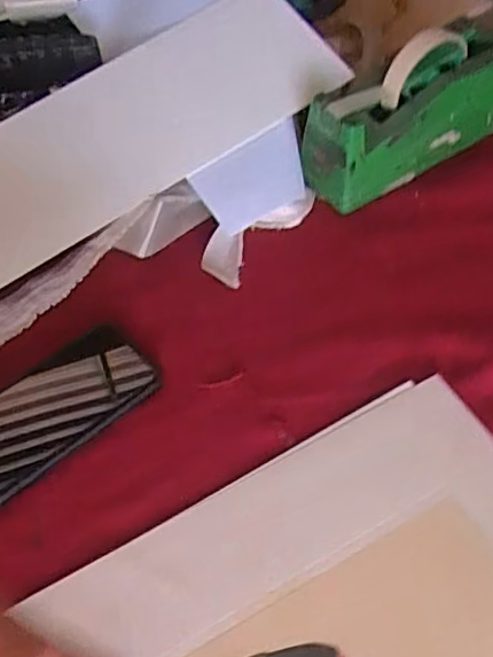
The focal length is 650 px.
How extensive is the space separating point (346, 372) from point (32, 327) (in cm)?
26.7

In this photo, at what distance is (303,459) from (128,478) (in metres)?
0.127

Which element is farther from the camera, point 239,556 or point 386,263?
point 386,263

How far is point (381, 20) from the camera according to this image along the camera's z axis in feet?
2.667

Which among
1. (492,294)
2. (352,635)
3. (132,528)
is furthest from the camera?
(492,294)

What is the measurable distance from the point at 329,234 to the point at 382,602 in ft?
1.060

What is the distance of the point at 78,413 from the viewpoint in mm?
500

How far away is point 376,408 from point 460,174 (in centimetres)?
27.9

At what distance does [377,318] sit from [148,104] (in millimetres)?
338

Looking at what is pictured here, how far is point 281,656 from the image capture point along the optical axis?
0.400 m

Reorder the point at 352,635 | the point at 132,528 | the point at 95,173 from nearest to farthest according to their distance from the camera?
the point at 352,635 < the point at 132,528 < the point at 95,173

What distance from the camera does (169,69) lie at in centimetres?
66.8

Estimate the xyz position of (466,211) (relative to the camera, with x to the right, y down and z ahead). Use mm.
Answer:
(203, -108, 616)

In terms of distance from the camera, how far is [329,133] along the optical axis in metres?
0.585

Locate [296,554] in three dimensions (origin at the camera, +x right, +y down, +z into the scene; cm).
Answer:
(3.3, 15.0, 43.5)

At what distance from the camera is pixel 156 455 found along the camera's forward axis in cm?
48.2

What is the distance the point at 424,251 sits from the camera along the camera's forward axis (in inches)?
23.21

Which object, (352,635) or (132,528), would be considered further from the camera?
(132,528)

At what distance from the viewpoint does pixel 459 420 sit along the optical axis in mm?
485

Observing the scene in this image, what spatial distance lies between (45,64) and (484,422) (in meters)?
0.563

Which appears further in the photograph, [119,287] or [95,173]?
[95,173]

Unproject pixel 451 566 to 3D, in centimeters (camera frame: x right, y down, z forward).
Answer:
(13.1, 15.3, 42.6)

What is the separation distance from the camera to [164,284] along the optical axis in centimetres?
56.7
